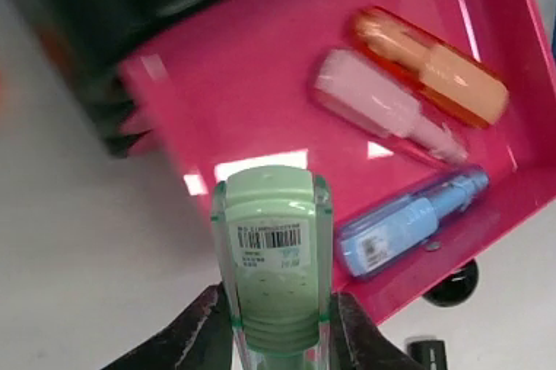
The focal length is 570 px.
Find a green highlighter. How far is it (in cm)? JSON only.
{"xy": [273, 210], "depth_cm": 12.2}
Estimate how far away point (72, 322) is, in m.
0.330
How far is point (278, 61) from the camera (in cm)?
23.4
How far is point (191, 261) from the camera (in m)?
0.349
